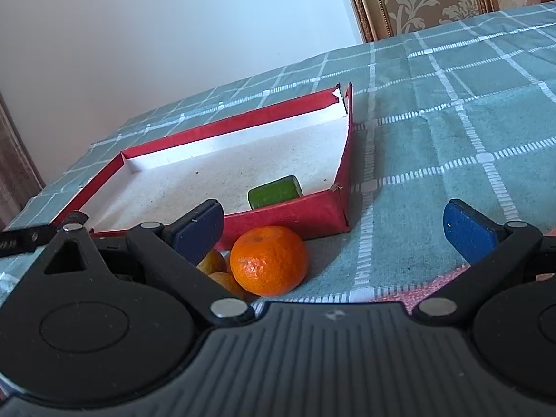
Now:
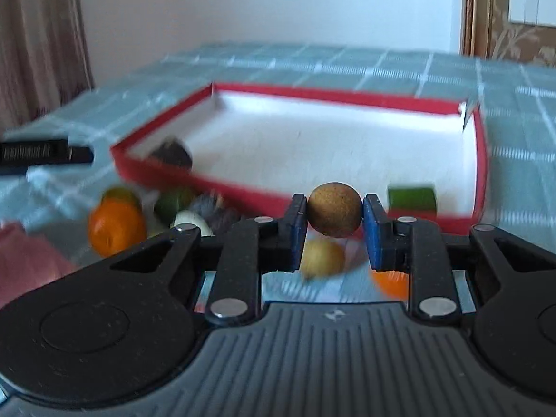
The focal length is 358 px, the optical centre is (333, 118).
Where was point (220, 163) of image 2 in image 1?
[134, 219]
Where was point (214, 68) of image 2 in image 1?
[133, 140]
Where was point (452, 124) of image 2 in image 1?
[334, 112]
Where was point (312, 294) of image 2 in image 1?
hidden
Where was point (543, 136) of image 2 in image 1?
[434, 90]
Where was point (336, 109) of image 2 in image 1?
[226, 138]
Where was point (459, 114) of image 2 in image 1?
[338, 100]
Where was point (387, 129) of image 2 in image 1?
[274, 140]
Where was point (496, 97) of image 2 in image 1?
[387, 71]
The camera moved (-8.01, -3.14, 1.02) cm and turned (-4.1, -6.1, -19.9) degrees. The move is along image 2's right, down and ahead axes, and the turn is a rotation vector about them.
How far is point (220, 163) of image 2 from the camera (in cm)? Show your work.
In image 1: (134, 219)
Lens distortion: too large to triangulate
Estimated depth ≈ 32.1 cm
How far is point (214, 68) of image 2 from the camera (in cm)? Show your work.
In image 1: (133, 140)
Lens distortion: too large to triangulate
Estimated depth ≈ 62.8 cm
